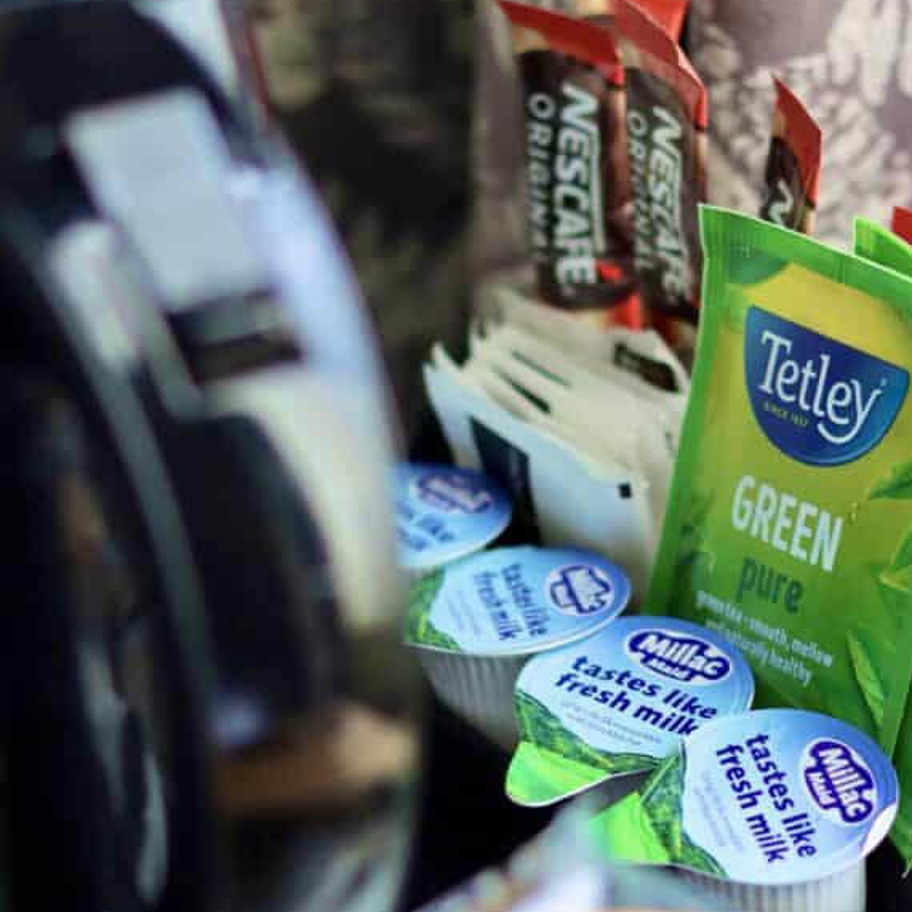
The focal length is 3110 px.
What is the depth value of the tetley tea sachet at (815, 469), in cm? Roughly is fine.
=> 53 cm
Check whether the distance from the camera to the point at (391, 711) exceeds 20 cm. Return a boolean.
=> true
What distance separates the point at (863, 576) from the camera, in cm? Roughly is fine.
=> 52 cm
In three-dimensional space, how far apart are the point at (180, 101) and the tetley tea sachet at (815, 469), in cm? Roughly is fine.
=> 18 cm
Let me know the depth of the point at (834, 488). In cm, please. Roughly is fine.
=> 53 cm
